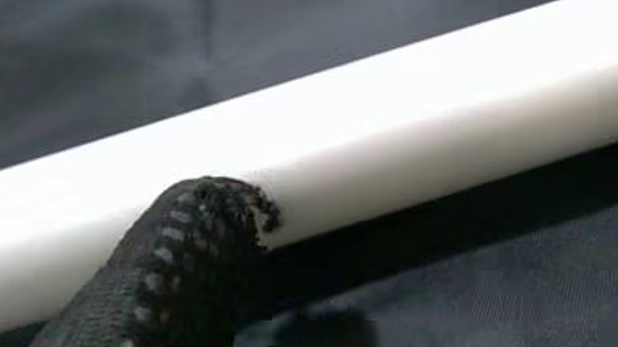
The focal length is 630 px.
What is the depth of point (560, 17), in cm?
10.1
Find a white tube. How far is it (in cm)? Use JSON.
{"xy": [476, 105], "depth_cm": 10.0}
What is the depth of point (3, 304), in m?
0.109
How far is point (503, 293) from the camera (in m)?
0.111
